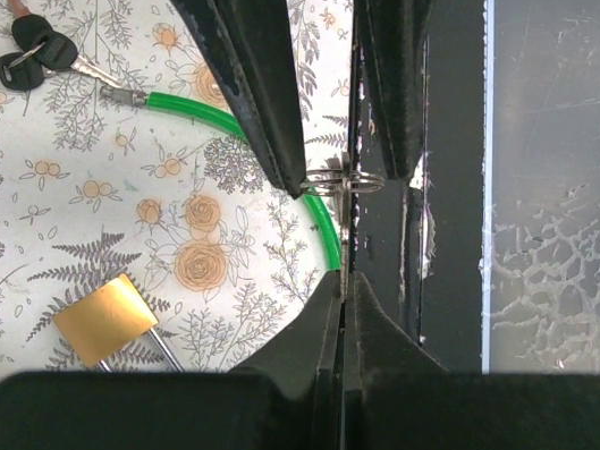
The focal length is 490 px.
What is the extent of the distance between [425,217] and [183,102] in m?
0.22

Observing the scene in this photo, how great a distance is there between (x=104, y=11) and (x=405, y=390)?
42.8 cm

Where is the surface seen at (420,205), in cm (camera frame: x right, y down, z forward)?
(10.6, -1.7, 42.0)

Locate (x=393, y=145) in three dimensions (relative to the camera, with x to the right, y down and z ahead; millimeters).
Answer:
(18, -16, 94)

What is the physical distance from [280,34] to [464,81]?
14.59 inches

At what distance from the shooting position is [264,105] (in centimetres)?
9.6

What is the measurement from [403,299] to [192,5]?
0.36m

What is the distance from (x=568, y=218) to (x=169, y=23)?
15.51 inches

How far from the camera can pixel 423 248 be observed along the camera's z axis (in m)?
0.42

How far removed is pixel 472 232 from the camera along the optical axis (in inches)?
16.71

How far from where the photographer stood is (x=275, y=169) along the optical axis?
106mm

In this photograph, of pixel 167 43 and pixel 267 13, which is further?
pixel 167 43

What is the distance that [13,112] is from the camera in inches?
14.81

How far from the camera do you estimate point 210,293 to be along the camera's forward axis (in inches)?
15.39

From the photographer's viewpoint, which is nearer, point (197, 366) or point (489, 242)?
point (197, 366)

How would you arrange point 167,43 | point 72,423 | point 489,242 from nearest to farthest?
point 72,423
point 167,43
point 489,242

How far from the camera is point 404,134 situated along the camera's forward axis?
9.1 centimetres

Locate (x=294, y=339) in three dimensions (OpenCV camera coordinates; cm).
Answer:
(-0.1, 2.2, 9.3)

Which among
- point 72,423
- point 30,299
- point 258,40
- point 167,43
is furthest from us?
point 167,43

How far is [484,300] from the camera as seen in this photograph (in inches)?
16.66

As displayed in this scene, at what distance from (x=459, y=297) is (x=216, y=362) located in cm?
21.2

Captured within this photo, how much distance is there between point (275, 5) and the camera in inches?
4.08

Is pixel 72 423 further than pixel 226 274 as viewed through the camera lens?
No
